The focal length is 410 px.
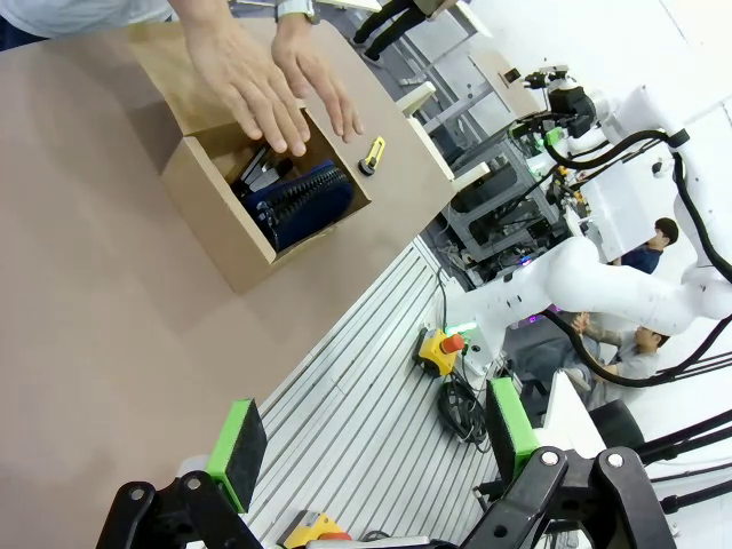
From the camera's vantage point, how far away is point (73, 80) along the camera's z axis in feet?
1.361

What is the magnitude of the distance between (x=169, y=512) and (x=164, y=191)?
1.539 ft

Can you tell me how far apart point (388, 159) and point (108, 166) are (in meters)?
0.596

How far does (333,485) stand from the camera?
2.067 ft

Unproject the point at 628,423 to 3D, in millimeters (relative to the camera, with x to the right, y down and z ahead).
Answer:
(1061, 578, 1376)

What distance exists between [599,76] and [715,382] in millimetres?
2817

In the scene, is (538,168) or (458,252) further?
(458,252)

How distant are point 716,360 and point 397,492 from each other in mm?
2647

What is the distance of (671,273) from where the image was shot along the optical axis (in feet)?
8.843

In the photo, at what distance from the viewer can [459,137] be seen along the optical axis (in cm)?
336.2

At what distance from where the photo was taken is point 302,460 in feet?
2.011

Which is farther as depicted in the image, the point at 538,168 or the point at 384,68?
the point at 384,68

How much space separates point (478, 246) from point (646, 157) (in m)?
1.434

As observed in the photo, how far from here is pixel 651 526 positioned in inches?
2.52

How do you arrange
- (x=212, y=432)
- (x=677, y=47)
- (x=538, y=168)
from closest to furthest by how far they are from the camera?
(x=212, y=432) < (x=538, y=168) < (x=677, y=47)

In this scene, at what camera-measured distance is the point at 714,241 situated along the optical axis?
599 millimetres

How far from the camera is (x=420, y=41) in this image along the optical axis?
359.8cm

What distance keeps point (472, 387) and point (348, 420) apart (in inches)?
15.61

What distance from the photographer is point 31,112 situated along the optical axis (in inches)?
14.16

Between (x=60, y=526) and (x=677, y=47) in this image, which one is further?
(x=677, y=47)

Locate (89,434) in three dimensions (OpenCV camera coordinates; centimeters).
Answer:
(-26.1, 14.5, 31.2)

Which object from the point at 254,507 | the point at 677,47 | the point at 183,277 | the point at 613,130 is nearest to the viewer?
the point at 183,277

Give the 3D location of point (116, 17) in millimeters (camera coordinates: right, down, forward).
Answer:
(-408, -430, 492)
